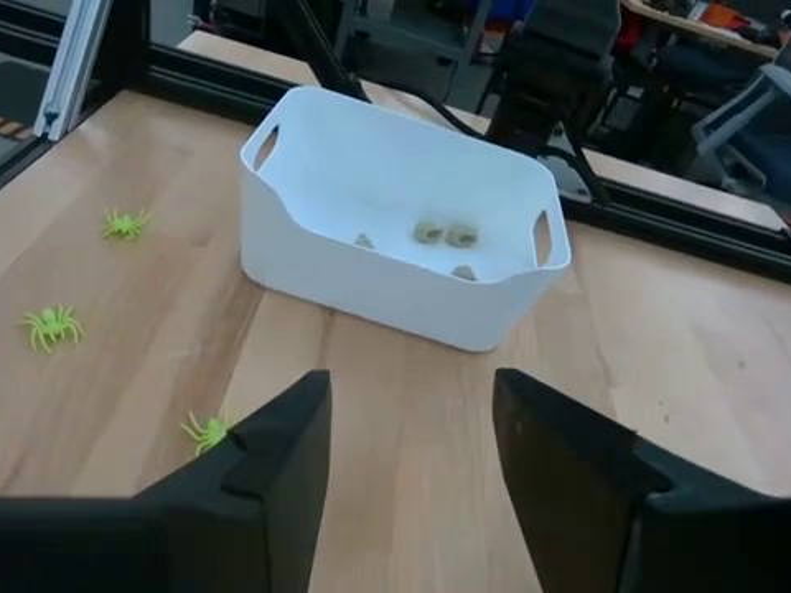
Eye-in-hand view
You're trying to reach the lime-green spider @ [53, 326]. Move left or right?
Left.
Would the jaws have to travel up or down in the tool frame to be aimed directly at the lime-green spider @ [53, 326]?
Down.
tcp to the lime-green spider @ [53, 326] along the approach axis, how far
6.3in.
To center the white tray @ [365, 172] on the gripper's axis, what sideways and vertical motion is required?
Left 0.3in and up 0.0in.
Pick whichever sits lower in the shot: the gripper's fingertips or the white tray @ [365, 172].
The gripper's fingertips.
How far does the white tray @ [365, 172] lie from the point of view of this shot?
16.1in.
